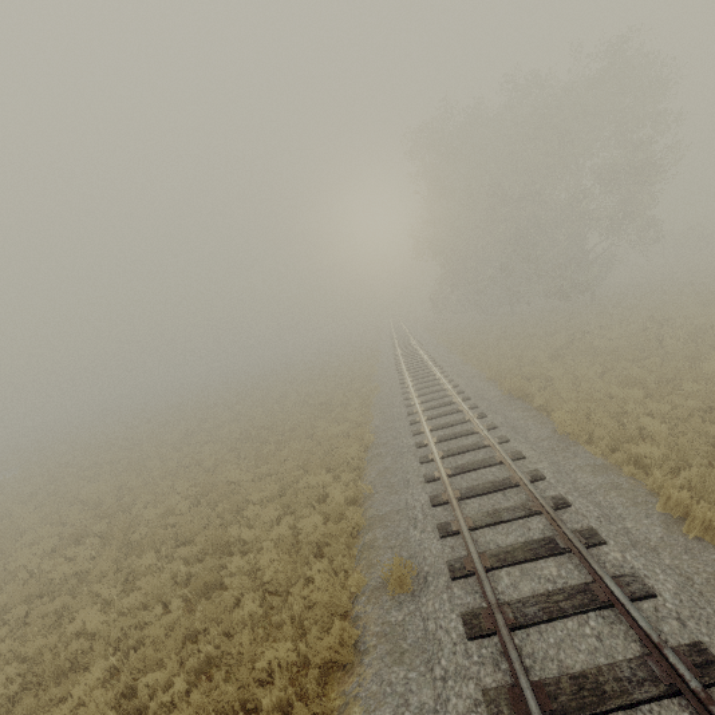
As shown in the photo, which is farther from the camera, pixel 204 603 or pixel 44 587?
pixel 44 587

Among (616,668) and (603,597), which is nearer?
(616,668)

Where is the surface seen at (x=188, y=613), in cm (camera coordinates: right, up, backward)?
(-357, -546, -892)

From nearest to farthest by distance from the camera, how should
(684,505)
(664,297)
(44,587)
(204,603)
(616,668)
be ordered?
1. (616,668)
2. (684,505)
3. (204,603)
4. (44,587)
5. (664,297)

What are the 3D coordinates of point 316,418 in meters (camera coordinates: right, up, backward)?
(-2.01, -3.12, -21.37)

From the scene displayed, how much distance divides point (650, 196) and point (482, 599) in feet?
105

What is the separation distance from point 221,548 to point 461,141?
34.8m

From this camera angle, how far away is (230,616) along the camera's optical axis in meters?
7.68

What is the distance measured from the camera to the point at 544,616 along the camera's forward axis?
5.32 meters

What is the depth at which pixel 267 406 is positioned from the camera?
27404 mm

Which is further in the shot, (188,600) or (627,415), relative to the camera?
(627,415)

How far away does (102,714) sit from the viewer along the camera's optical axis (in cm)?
595

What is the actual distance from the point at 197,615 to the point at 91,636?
273 centimetres

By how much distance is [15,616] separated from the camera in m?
10.3

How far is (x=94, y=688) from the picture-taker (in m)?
6.91

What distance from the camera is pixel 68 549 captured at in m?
12.8

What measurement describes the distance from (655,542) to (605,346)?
15.6 m

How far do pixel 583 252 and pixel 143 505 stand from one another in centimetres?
3421

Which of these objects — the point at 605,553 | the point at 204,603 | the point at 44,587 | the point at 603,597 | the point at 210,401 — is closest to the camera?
the point at 603,597
